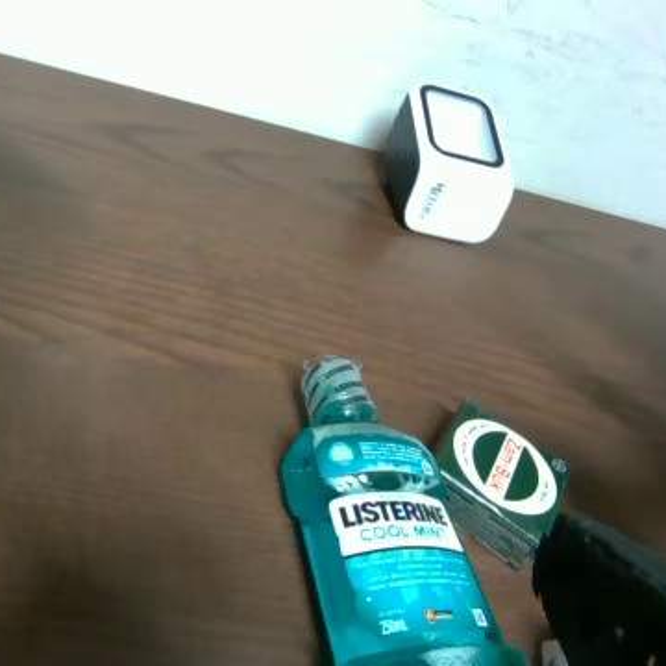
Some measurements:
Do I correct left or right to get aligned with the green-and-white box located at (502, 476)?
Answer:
right
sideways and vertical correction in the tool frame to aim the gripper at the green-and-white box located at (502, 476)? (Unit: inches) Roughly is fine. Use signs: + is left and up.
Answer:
-5, -5
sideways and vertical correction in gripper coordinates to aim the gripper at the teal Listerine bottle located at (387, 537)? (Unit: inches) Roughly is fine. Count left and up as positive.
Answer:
-2, -4
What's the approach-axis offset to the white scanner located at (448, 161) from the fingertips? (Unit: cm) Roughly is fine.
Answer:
41
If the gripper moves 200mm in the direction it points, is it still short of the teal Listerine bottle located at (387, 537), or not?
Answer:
no
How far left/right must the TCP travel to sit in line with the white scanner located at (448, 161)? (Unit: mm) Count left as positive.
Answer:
-157
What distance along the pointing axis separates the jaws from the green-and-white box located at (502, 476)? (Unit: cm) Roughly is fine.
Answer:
16
